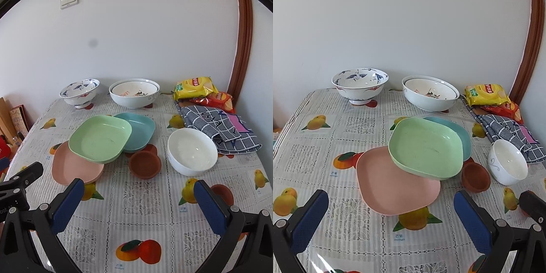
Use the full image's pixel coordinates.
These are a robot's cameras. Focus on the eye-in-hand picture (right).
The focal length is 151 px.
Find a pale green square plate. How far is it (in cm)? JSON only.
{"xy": [425, 148], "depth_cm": 30.5}
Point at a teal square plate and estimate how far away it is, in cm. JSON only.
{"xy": [461, 131], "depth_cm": 37.5}
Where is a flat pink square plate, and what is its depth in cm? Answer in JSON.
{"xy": [397, 186], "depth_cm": 27.4}
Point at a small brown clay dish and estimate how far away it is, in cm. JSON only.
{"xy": [475, 176], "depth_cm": 28.4}
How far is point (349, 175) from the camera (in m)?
0.287
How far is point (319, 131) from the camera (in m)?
0.362
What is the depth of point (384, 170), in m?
0.292
